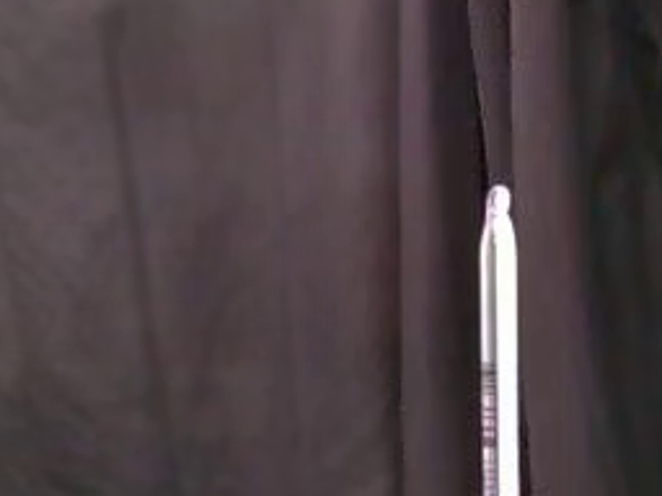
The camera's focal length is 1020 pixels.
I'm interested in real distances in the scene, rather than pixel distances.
Operator: The spot at x=159, y=200 to the spot at x=63, y=68, how far? No need to be exact. Don't use digits.
Robot: twenty centimetres
Operator: Depth-wise, which is further back, the spot at x=464, y=288 or the spot at x=159, y=200?
Robot: the spot at x=159, y=200
Operator: Estimate, in the real 3D scene, the distance from the spot at x=91, y=158 to the spot at x=21, y=47. No need to be exact. Don't use digits.
Robot: sixteen centimetres
